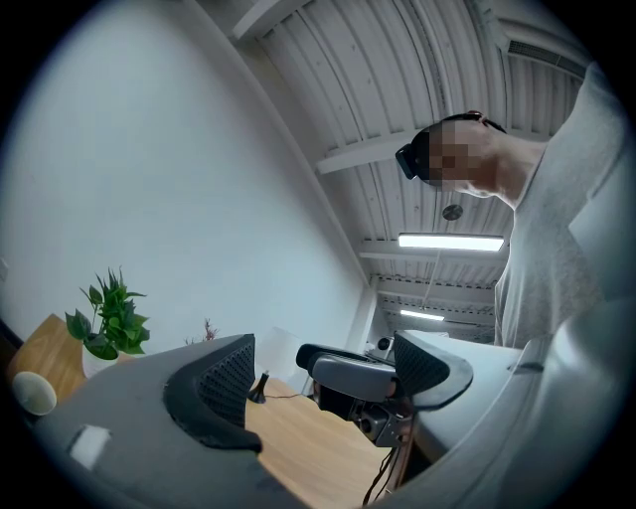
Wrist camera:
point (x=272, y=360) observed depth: 0.5 meters
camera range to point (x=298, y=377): 1.6 meters
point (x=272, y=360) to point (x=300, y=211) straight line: 1.4 meters
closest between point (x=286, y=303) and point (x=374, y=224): point (x=286, y=303)
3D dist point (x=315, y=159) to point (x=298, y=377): 2.6 meters
